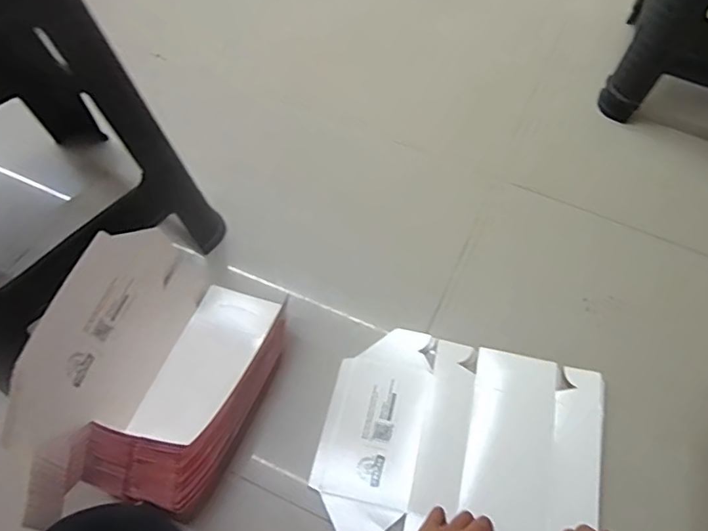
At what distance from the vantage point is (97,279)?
600 millimetres

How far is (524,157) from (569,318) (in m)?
0.327

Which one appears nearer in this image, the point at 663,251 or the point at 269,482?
the point at 269,482

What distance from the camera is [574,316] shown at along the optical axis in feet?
2.487

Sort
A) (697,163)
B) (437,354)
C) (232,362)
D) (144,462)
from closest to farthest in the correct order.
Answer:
1. (144,462)
2. (232,362)
3. (437,354)
4. (697,163)

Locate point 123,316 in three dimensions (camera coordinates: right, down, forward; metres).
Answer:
(-0.274, 0.062, 0.639)

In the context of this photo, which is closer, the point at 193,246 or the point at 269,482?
the point at 269,482

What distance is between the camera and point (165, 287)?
28.01 inches

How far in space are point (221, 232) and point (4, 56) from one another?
1.266 ft

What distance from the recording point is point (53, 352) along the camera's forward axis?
55.2 centimetres

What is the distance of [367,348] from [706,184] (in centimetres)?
70.1

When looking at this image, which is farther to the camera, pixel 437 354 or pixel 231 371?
pixel 437 354

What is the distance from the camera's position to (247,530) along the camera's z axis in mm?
616

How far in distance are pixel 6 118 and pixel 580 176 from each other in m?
0.953

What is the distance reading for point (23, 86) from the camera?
0.843 m

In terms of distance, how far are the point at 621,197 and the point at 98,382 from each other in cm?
84.8

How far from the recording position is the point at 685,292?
0.719 meters

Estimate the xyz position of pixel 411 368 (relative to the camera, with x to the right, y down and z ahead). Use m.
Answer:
(0.080, 0.141, 0.702)

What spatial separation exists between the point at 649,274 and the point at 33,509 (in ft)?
2.667

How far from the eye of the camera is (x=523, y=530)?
606 millimetres

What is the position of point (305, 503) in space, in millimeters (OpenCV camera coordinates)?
(-57, 287, 627)

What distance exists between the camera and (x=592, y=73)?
1.039m

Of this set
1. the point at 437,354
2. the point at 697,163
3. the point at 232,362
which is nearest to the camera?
the point at 232,362
